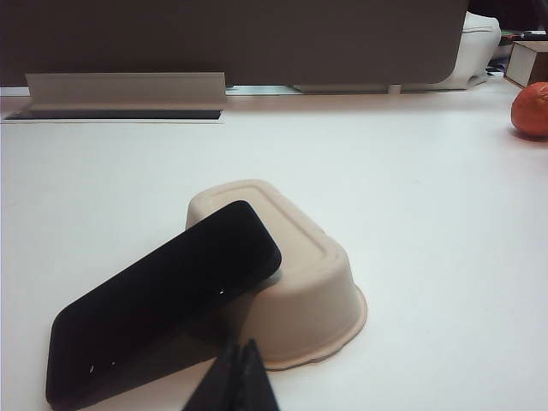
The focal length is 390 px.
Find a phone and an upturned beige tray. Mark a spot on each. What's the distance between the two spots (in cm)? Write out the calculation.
Phone: pixel (163, 300), depth ≈ 24.8 cm
Upturned beige tray: pixel (300, 283), depth ≈ 24.3 cm
Difference across the image ≈ 8.8 cm
Depth difference = 24.8 - 24.3 = 0.5 cm
Total distance = √(difference across the image² + depth difference²) = √(8.8² + 0.5²) = 8.8 cm
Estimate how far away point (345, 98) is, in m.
0.750
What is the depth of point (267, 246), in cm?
25.3
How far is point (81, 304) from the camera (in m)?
0.275
